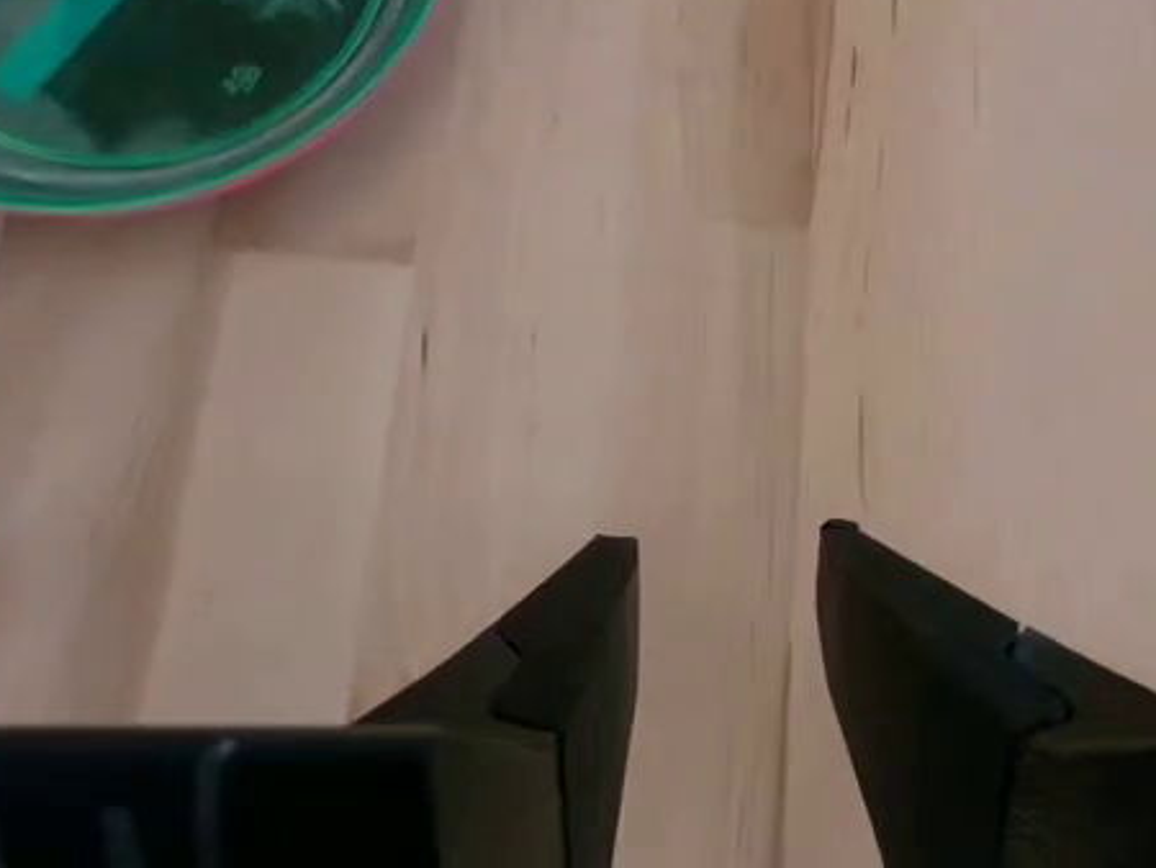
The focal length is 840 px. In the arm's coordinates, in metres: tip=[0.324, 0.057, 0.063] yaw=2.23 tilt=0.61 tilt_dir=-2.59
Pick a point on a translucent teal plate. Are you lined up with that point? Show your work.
Translucent teal plate: at (104, 88)
Spot straight below the gripper: (683, 577)
Offset right in the image ~ -0.133 m
Offset up in the image ~ 0.108 m
Image right, in the arm's axes = (cos(yaw), sin(yaw)) = (cos(2.23), sin(2.23)) = (-0.612, 0.790)
Image up, in the arm's axes = (-sin(yaw), cos(yaw)) = (-0.790, -0.612)
Move = offset right * image right + offset up * image up = -0.133 * (-0.612, 0.790) + 0.108 * (-0.790, -0.612) = (-0.004, -0.171) m
Target = tip + move = (0.324, 0.057) + (-0.004, -0.171) = (0.320, -0.114) m
Length of the move = sqrt((-0.004)**2 + (-0.171)**2) = 0.171 m
Lined up (within 0.02 m)? 0.171 >= 0.02, so no
